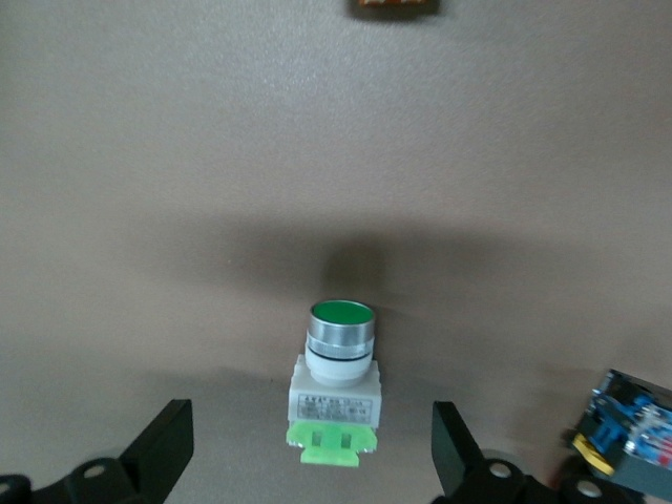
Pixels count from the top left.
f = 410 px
<question>Please report the distance between the lens and the point at column 165, row 203. Measure in centimeters. Round it.</question>
<answer>17</answer>
<question>Of the two, the point at column 419, row 485 and the point at column 256, row 215, which is closest to the camera?</question>
<answer>point at column 256, row 215</answer>
<question>camera to the point at column 448, row 314 distance pls
Measure in centimeters. Round it.</question>
<answer>18</answer>
<question>Give the depth of the point at column 177, row 445 relative to the camera. Measure in centimeters. Round it.</question>
<answer>14</answer>
<question>Quick one: depth of the point at column 76, row 260 (centimeters)? Round it.</question>
<answer>17</answer>
<question>What's the distance from my viewpoint to the point at column 612, row 36 (centimeters)? Round it.</question>
<answer>15</answer>
